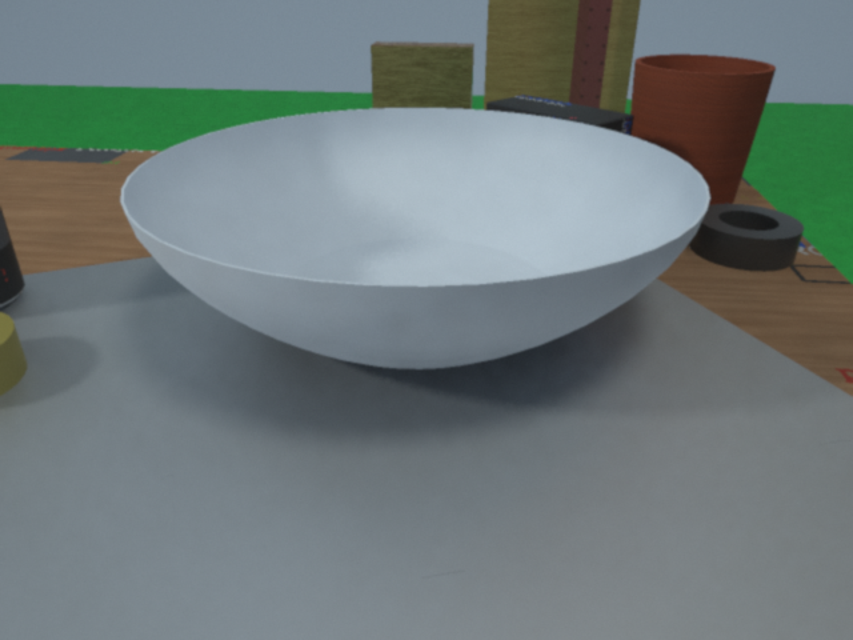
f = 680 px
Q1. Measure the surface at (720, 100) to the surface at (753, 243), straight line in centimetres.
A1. 11

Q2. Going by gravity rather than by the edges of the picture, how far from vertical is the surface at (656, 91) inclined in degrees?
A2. 3

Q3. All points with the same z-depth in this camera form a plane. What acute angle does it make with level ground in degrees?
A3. 61

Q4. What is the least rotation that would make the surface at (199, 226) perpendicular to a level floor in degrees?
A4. 41

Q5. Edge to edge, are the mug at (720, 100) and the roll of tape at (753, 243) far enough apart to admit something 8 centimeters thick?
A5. No

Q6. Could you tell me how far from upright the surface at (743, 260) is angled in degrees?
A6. 0

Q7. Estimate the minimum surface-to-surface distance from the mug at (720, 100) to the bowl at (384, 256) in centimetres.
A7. 8

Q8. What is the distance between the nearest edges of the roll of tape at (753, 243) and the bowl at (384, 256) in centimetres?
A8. 6

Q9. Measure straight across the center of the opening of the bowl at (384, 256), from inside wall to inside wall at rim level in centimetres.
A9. 25

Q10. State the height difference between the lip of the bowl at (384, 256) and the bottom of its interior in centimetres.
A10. 6

